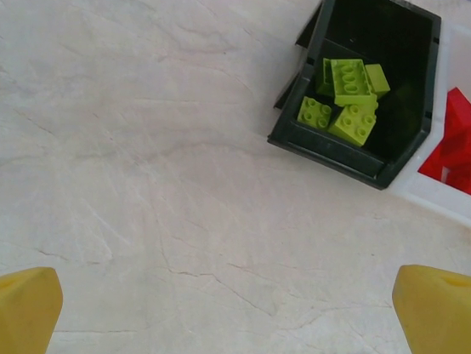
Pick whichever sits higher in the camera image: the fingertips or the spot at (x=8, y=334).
the fingertips

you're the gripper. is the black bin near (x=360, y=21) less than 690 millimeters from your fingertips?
yep

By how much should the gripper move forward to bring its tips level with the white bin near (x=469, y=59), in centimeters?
~28.9 centimeters

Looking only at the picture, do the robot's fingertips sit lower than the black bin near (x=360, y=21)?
yep

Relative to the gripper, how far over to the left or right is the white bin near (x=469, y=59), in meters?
0.259 meters to the right

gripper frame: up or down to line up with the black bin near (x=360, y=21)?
up

